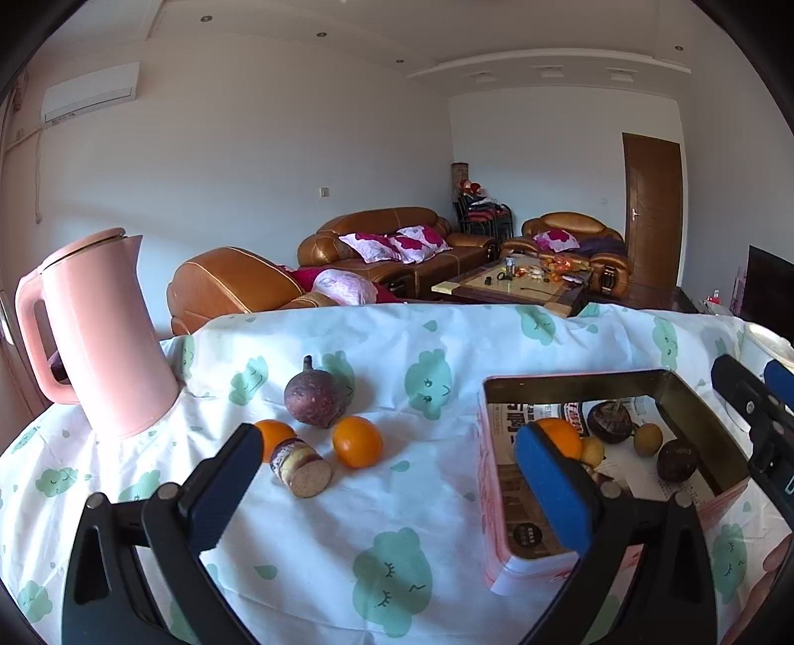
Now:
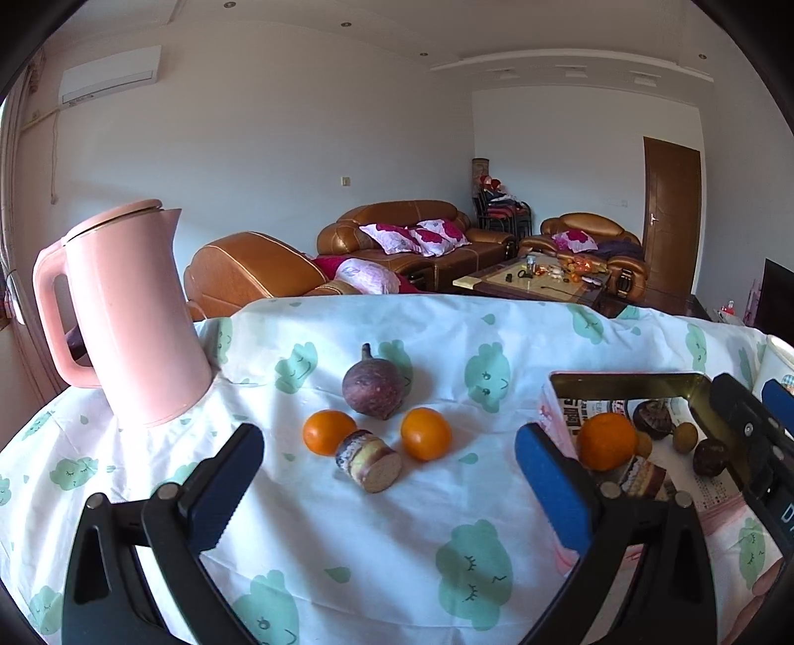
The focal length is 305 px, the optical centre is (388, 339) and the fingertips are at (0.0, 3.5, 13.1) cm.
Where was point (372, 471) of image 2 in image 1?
[297, 476]
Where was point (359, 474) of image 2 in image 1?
[287, 479]
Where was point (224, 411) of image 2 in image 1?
[184, 423]
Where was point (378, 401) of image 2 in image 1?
[315, 410]
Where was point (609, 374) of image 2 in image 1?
[561, 376]
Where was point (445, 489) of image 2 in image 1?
[374, 496]
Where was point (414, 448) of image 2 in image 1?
[343, 455]
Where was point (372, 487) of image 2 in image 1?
[302, 492]
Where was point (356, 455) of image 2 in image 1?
[284, 461]
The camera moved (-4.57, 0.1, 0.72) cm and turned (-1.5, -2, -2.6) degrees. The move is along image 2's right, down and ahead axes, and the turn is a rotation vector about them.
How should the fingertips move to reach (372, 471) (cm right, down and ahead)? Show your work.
In image 1: (297, 476)
Lens distortion: too large to triangulate
Depth by eye: about 17.2 cm
Right of the camera: about -1.0 cm
Down from the camera: about 8.0 cm
From the fingertips = (right, down, depth) - fingertips = (-1.0, 8.0, 17.2) - (0.0, 3.5, 13.1) = (-1.0, 4.5, 4.1) cm
Between the fingers? no
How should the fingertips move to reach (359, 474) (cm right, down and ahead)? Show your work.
In image 1: (287, 479)
Lens distortion: too large to triangulate
Depth by eye: about 17.3 cm
Right of the camera: about -1.8 cm
Down from the camera: about 8.2 cm
From the fingertips = (right, down, depth) - fingertips = (-1.8, 8.2, 17.3) - (0.0, 3.5, 13.1) = (-1.8, 4.7, 4.2) cm
Between the fingers? no
